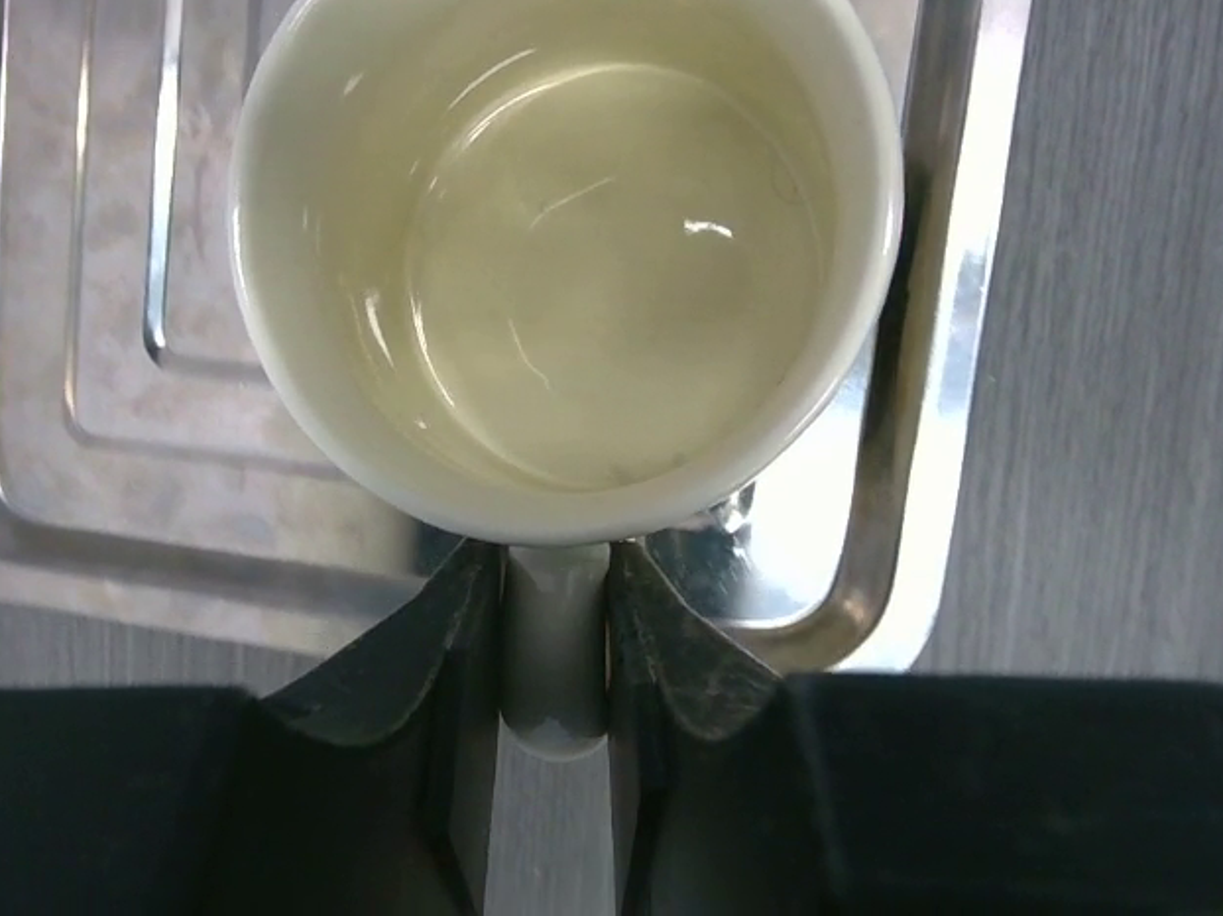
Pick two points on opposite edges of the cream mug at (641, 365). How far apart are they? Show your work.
Physical span: about 8.2 cm
Endpoints: (264, 365), (850, 365)
Span in pixels = 850 - 264 = 586 px
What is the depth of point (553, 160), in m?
0.155
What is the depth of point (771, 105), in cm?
13.5
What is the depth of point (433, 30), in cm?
13.2
